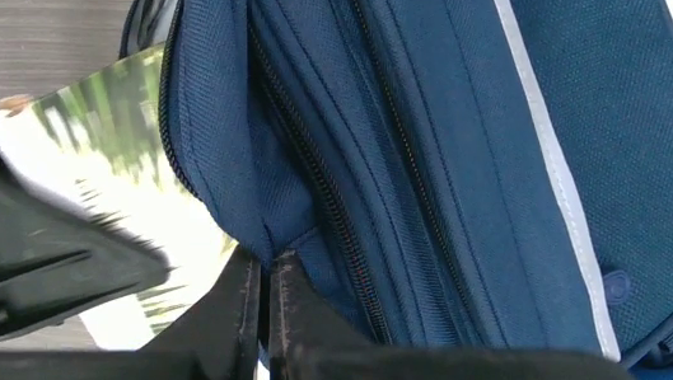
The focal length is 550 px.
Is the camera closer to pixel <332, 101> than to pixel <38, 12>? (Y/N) Y
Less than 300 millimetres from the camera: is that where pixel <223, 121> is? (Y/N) Y
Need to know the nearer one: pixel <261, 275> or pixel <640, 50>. pixel <261, 275>
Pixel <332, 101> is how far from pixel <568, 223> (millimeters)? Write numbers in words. eighty-seven millimetres
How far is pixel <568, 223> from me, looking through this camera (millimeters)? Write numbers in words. one hundred seventy-nine millimetres
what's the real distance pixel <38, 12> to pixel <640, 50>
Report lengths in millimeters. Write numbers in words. three hundred eighty-three millimetres
